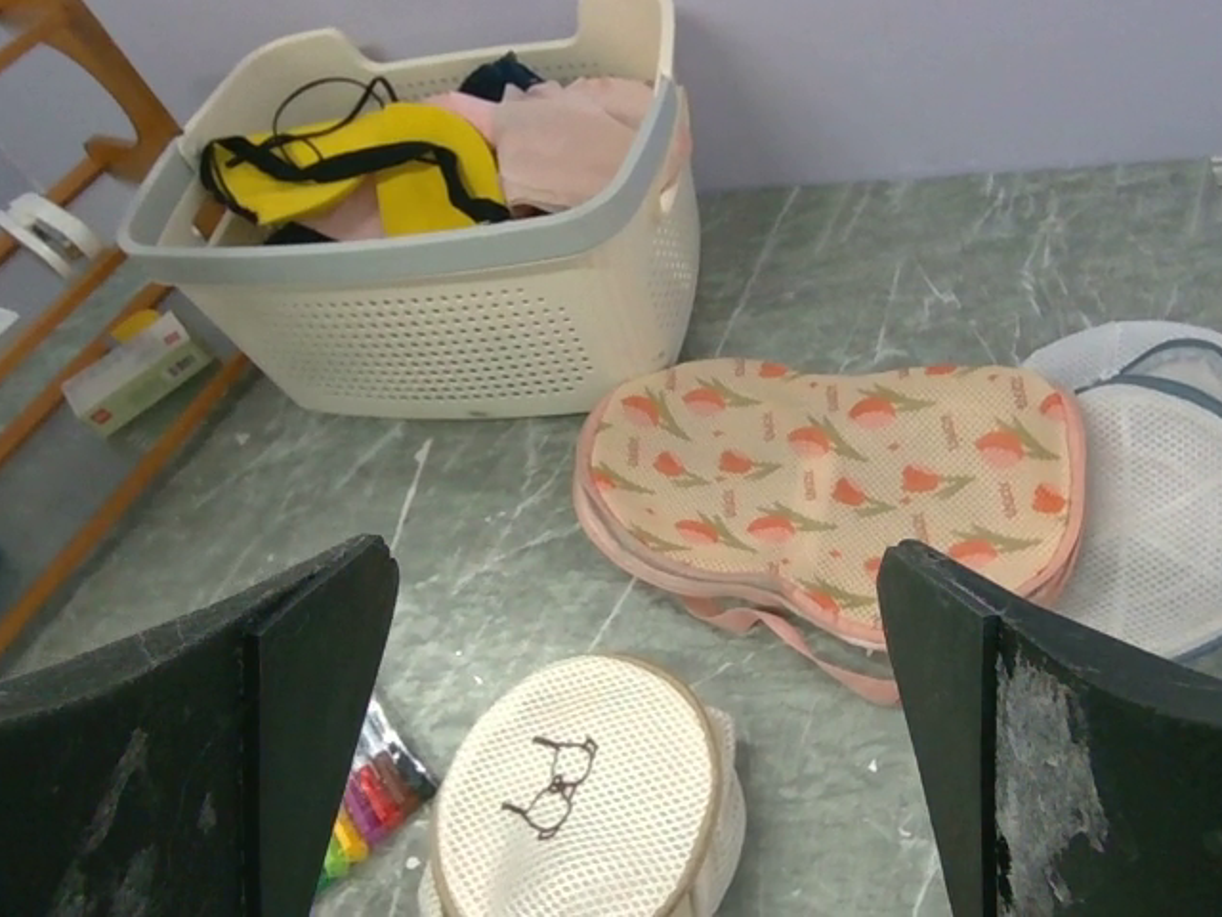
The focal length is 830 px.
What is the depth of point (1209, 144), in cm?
65.3
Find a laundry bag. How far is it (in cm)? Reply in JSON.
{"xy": [760, 472], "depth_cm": 55.1}
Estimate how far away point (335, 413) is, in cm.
69.4
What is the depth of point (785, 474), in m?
0.545
